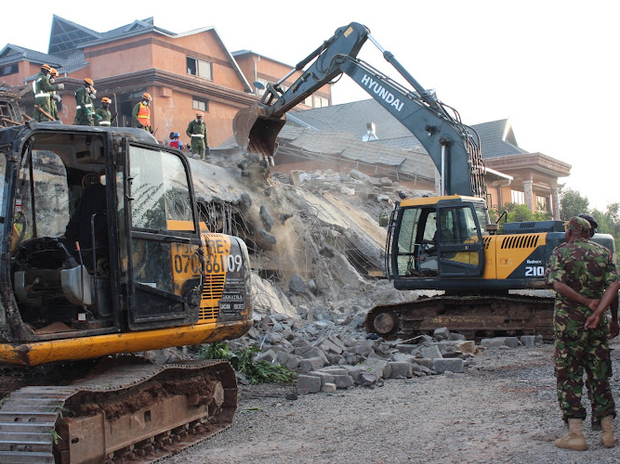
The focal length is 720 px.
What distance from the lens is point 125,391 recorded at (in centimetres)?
561

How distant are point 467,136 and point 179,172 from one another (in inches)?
329

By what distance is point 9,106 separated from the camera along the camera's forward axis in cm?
1973

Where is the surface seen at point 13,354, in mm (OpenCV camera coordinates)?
(-1978, 821, 4811)

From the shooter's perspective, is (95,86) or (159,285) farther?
(95,86)

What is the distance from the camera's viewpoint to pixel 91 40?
37169 mm

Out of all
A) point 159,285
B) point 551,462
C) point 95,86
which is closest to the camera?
point 551,462

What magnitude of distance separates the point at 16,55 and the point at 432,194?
2160 cm

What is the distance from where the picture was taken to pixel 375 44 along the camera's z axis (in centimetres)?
1468

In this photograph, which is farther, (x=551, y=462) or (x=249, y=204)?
(x=249, y=204)

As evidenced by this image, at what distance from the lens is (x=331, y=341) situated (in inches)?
410

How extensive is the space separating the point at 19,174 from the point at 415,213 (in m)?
8.92

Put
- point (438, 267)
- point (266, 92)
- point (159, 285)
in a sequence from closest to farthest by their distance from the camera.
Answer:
1. point (159, 285)
2. point (438, 267)
3. point (266, 92)

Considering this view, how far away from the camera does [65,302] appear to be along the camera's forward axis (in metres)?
5.40

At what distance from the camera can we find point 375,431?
625cm

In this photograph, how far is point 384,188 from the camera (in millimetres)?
25059

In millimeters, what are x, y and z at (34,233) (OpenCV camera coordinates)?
(-2239, 11, 5873)

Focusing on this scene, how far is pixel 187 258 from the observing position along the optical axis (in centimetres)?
614

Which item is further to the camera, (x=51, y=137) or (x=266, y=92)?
(x=266, y=92)

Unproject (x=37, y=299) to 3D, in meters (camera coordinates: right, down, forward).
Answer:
(-1.99, 0.49, 5.26)

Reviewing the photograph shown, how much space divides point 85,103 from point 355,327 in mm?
7636

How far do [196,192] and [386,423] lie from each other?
8946 mm

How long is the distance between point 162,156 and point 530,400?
4.35m
